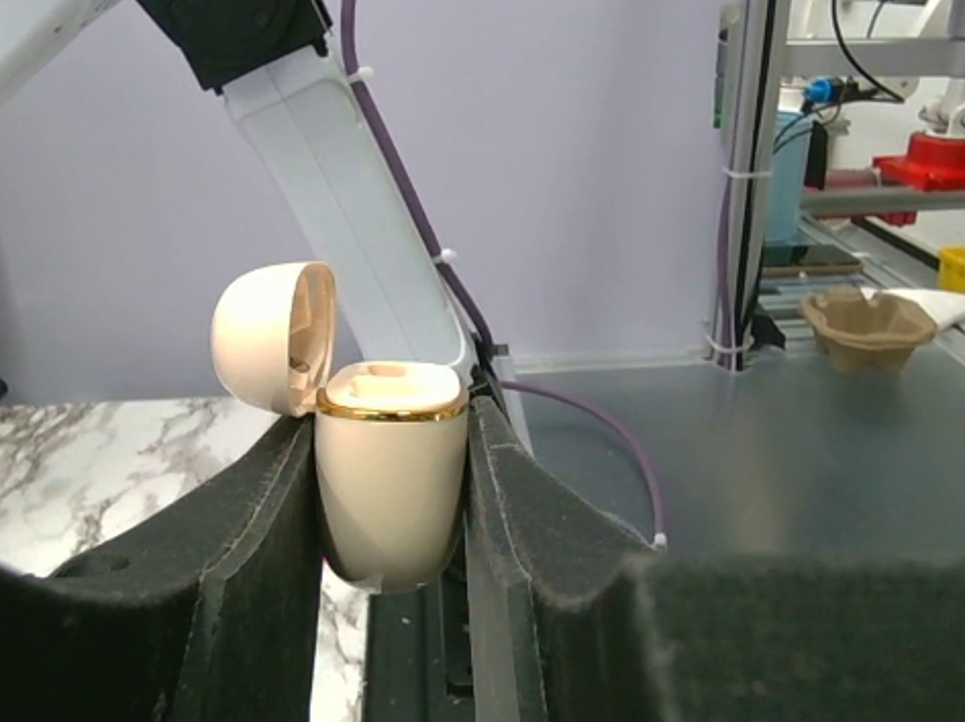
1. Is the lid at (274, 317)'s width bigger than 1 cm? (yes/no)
yes
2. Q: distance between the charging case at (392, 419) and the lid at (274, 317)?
roughly 2.5 cm
